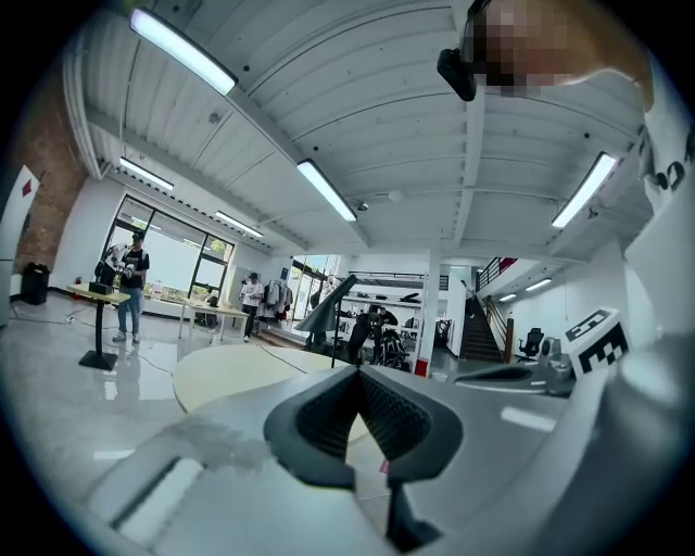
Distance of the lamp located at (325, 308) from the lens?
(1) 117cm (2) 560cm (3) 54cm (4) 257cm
3
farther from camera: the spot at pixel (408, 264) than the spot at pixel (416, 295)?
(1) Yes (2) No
1
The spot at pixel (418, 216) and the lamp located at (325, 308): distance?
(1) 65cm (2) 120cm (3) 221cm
3
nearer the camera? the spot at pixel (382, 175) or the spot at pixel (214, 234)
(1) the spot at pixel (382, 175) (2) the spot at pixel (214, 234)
1
